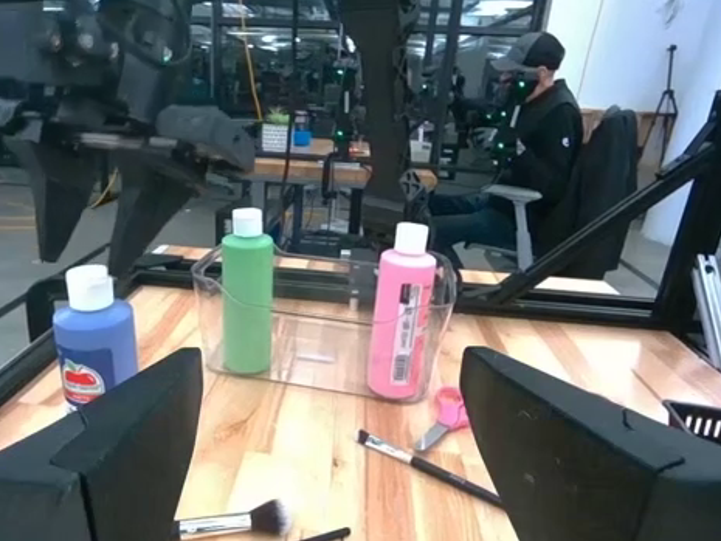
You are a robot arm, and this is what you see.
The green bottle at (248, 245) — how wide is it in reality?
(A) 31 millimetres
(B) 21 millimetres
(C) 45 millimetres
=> (C) 45 millimetres
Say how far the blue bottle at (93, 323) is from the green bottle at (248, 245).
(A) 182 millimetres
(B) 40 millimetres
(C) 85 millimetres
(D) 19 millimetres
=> (A) 182 millimetres
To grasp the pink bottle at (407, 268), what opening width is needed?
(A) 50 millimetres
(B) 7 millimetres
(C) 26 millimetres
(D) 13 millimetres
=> (A) 50 millimetres
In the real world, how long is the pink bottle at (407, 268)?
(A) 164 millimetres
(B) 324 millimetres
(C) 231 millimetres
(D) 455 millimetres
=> (A) 164 millimetres
